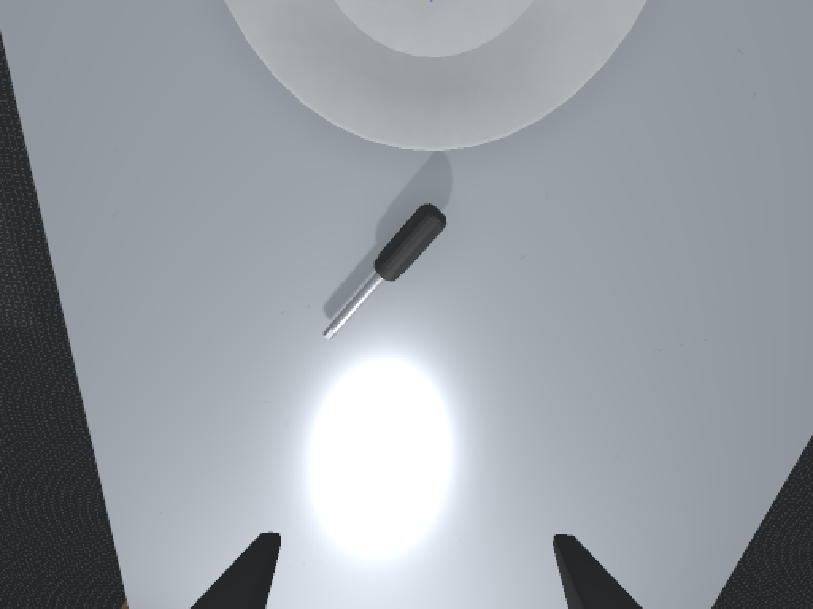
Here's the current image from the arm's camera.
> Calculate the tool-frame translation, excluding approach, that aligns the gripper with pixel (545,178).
That's 3.7 inches right and 2.1 inches up.
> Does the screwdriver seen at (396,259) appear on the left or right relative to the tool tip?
I'd say left.
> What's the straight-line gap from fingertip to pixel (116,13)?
The fingertips are 14.2 inches from pixel (116,13).
